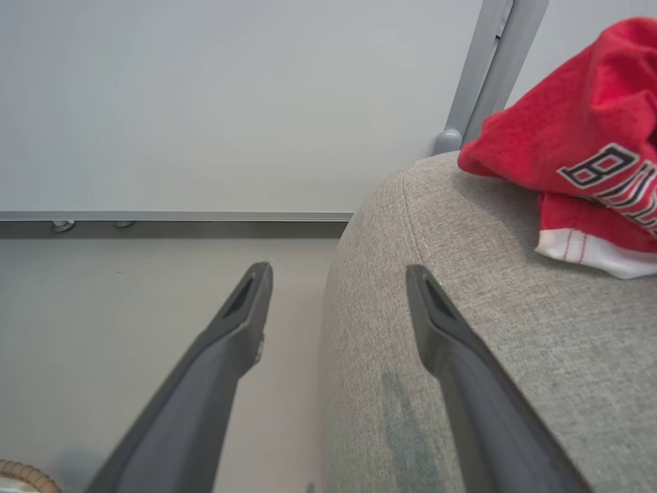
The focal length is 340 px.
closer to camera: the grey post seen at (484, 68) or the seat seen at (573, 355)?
the seat
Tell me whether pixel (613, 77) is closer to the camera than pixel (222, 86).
yes
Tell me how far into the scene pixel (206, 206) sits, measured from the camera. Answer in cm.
56.4 centimeters
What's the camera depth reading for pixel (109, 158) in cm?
48.8 centimeters
